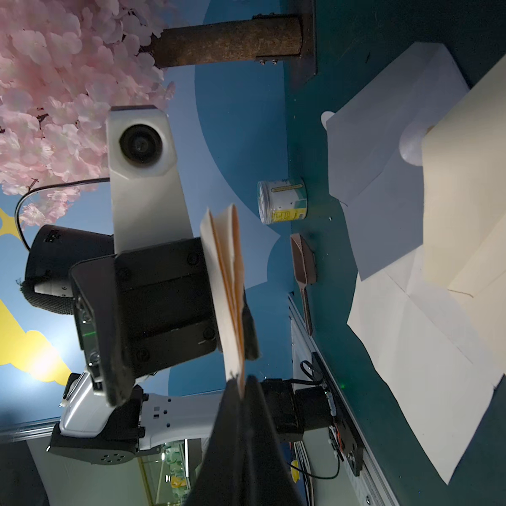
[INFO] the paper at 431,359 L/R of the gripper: right
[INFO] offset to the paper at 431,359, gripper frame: right: 6.8 inches, down: 4.6 inches, forward: 4.7 inches
